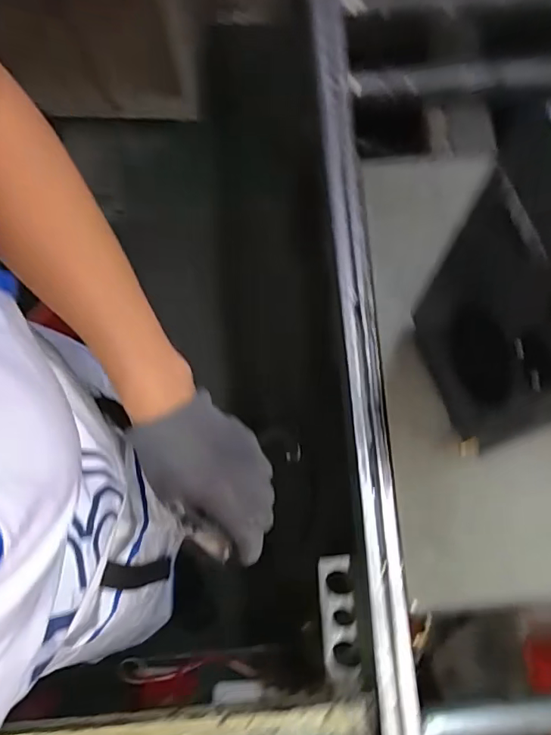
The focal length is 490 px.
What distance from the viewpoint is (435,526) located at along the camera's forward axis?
0.584 m

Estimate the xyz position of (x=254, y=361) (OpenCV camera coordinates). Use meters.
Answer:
(-0.064, 0.030, 1.651)

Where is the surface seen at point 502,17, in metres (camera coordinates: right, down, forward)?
(0.369, -0.524, 0.951)

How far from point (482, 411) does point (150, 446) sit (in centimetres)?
36.1

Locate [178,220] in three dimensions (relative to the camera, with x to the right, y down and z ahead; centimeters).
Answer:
(-30.1, -39.9, 171.0)

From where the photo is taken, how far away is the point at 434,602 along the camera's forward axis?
54.4cm

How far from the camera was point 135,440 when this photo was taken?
32.0 centimetres

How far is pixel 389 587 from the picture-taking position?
550mm

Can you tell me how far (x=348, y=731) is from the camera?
0.460 metres

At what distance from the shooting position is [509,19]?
0.948 meters

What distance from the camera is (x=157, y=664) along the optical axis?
825mm

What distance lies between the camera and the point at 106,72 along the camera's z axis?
61.04 inches

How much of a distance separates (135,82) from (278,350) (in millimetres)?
799

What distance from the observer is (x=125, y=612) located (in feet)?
1.702

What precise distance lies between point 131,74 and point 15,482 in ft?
5.258

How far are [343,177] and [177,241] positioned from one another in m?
1.026

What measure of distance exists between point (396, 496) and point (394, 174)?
0.441 m
